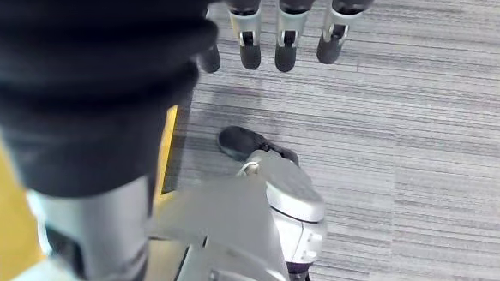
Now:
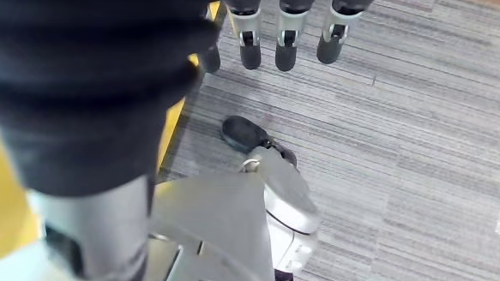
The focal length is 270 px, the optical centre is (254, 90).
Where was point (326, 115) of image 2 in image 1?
[318, 109]
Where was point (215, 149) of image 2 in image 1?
[217, 162]
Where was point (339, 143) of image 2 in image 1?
[336, 134]
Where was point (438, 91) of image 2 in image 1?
[421, 65]
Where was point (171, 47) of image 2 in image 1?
on the gripper
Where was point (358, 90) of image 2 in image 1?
[345, 79]
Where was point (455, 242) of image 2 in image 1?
[468, 209]
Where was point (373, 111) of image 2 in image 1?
[363, 97]
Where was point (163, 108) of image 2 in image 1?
on the gripper
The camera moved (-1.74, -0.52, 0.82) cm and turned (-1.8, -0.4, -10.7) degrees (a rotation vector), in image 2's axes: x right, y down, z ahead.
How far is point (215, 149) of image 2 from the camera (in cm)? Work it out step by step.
Same point in image 1: (217, 162)
Lens distortion: small
Without the rotation = (217, 162) rotated by (1.8, 0.4, 10.7) degrees = (207, 145)
Shift in x = 207 − 215 = -8 px, too small to triangulate
Depth ≈ 54.7 cm
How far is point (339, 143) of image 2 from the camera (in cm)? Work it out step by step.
Same point in image 1: (336, 134)
Lens distortion: small
Without the rotation = (336, 134) rotated by (1.8, 0.4, 10.7) degrees = (329, 140)
Shift in x = 329 − 339 = -10 px
Pixels from centre = 329 − 254 = 75 px
Depth = (focal length × move right − pixels from centre × move ahead) / shift = (270 × (-1.74) − 75 × 0.82) / (-10) = (-469.8 − 61.5) / (-10) = -531.3 / (-10) = 53.1 cm
